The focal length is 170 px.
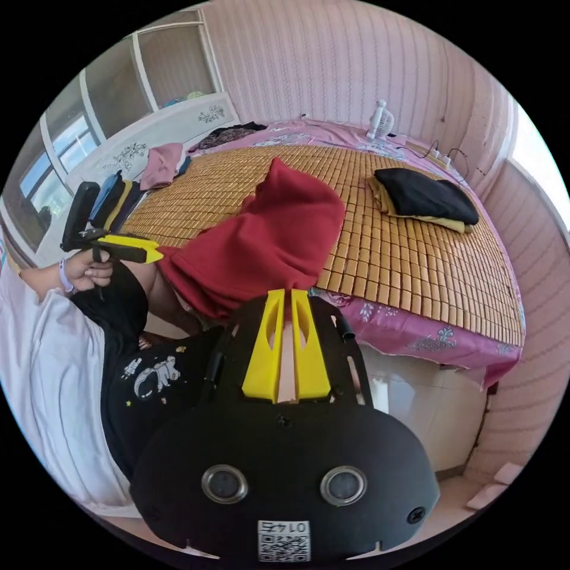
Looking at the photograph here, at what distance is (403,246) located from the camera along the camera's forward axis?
1.157 ft

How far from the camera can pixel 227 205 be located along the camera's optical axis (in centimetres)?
50.0

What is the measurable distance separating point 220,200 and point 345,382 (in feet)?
2.104

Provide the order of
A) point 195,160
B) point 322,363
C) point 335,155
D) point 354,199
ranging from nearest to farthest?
point 322,363
point 354,199
point 335,155
point 195,160

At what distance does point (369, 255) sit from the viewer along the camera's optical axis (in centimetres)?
35.6

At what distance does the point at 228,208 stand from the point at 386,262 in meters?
0.488

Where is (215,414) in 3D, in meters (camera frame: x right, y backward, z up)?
(-0.024, -0.045, -0.042)

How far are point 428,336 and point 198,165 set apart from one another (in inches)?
53.42

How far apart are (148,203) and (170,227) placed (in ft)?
1.520

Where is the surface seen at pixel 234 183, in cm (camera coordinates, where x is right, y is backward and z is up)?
(-20.8, -57.9, 43.6)

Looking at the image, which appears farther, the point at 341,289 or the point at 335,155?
the point at 335,155

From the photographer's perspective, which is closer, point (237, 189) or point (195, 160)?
point (237, 189)

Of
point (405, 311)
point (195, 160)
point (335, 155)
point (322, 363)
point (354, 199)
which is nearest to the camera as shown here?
point (322, 363)

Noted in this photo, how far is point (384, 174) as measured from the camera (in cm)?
41.5

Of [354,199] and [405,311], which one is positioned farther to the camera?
[354,199]

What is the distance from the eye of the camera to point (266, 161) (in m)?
0.660

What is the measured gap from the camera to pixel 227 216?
464 millimetres

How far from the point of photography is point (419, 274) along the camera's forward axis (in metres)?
0.313

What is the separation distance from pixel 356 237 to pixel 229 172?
675mm

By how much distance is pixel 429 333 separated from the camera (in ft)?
0.955

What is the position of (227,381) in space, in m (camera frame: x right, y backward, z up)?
(-0.024, -0.062, -0.038)

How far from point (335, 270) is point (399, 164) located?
0.818m

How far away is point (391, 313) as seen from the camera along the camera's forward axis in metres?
0.307
